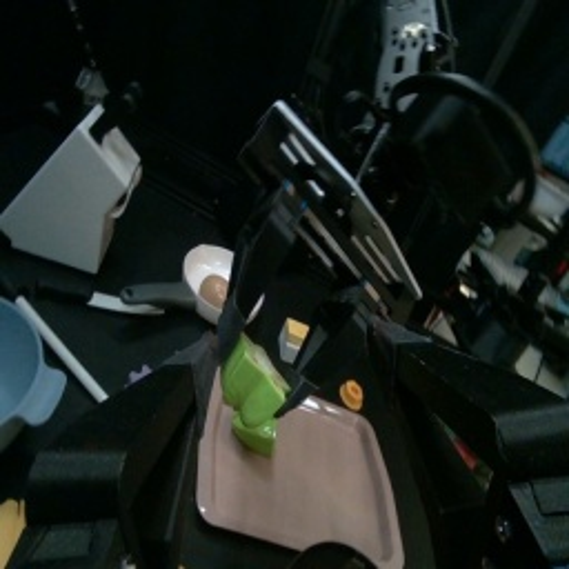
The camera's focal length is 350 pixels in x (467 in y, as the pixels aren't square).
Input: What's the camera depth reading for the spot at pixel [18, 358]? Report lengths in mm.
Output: Approximately 285 mm.
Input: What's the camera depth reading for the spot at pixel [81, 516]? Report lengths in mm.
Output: Approximately 69 mm.
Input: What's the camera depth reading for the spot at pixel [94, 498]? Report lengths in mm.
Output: Approximately 69 mm.
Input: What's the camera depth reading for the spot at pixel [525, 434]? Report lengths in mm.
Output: Approximately 72 mm.
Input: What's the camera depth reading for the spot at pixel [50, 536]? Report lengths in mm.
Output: Approximately 68 mm.
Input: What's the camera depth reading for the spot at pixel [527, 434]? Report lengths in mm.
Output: Approximately 72 mm.
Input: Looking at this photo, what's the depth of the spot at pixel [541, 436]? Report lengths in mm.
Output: 72 mm.
